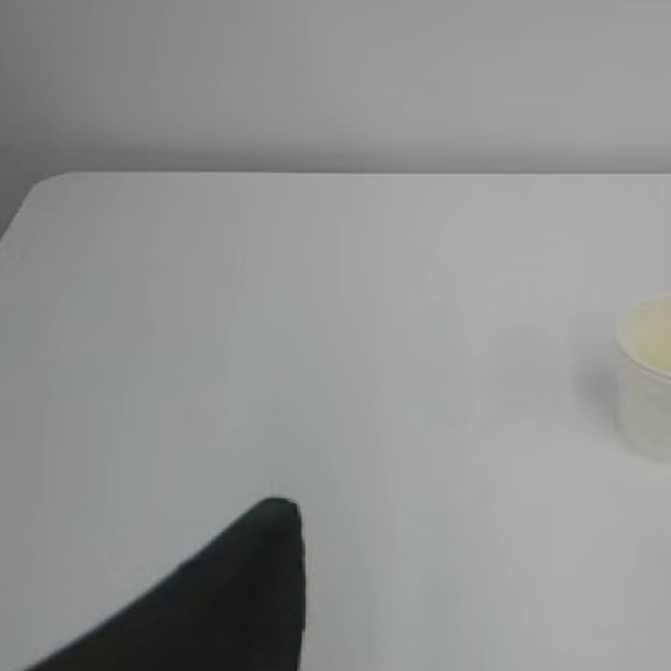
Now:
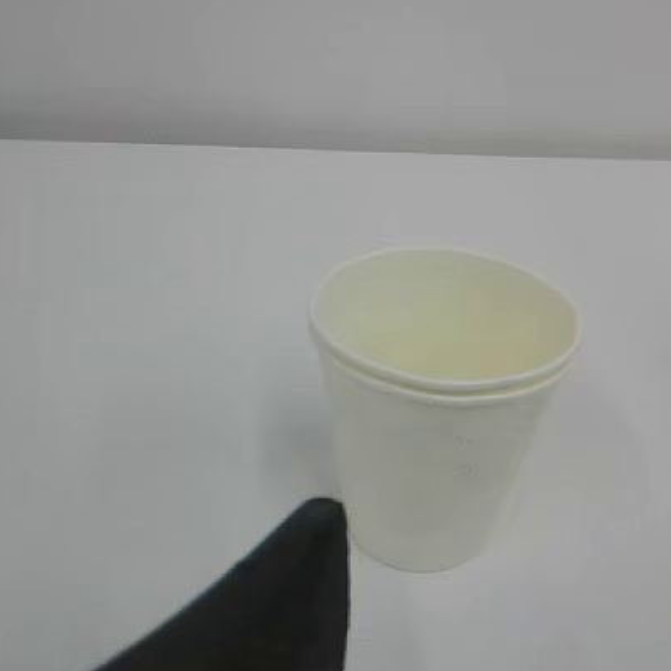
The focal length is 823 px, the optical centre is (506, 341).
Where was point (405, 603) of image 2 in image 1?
[650, 476]
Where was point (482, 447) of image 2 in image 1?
out of view
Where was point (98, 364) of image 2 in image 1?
[489, 332]
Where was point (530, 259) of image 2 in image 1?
out of view
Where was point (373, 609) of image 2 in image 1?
[634, 477]
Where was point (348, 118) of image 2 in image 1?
[621, 147]
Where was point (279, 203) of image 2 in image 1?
[577, 220]
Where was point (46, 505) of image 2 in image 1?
[477, 408]
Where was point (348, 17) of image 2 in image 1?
[628, 84]
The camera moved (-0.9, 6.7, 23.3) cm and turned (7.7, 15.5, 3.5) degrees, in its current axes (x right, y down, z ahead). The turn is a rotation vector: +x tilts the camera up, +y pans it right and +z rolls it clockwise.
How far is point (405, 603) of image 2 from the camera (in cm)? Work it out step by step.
Match in image 1: (650, 476)
Lens distortion: small
With the camera's turn undone = (650, 476) rotated by (-7.7, -15.5, -3.5) degrees = (438, 589)
Shift in x = 438 − 405 = 33 px
Pixels from centre = 438 − 506 = -68 px
Depth = (focal length × move right − pixels from centre × move ahead) ÷ shift = (823 × (-0.9) − (-68) × 23.3) ÷ 33 = (-740.7 − (-1584.4)) ÷ 33 = 843.7 ÷ 33 = 25.6 cm
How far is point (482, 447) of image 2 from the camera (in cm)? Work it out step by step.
Match in image 1: out of view, so can't triangulate
Depth by eye ≈ 22.9 cm
